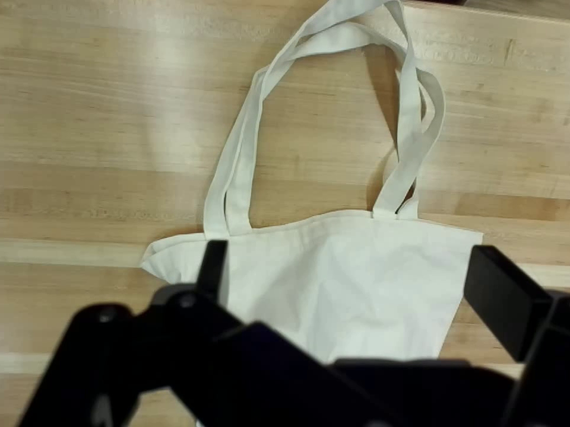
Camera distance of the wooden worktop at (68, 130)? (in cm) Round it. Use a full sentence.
The camera sees the wooden worktop at (68, 130) at a depth of 42 centimetres.
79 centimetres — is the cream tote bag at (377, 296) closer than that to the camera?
Yes.
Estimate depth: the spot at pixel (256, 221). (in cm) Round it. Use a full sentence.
The camera sees the spot at pixel (256, 221) at a depth of 46 centimetres.
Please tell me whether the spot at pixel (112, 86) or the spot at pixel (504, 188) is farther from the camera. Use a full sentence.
Out of the spot at pixel (112, 86) and the spot at pixel (504, 188), the one further from the camera is the spot at pixel (504, 188).
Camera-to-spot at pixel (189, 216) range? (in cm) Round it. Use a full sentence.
The spot at pixel (189, 216) has a depth from the camera of 45 centimetres.
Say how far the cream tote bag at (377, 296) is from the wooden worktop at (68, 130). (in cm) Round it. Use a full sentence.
The actual distance between the cream tote bag at (377, 296) and the wooden worktop at (68, 130) is close to 35 centimetres.
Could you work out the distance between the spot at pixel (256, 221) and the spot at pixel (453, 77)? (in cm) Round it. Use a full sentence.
The spot at pixel (256, 221) and the spot at pixel (453, 77) sit about 25 centimetres from each other.
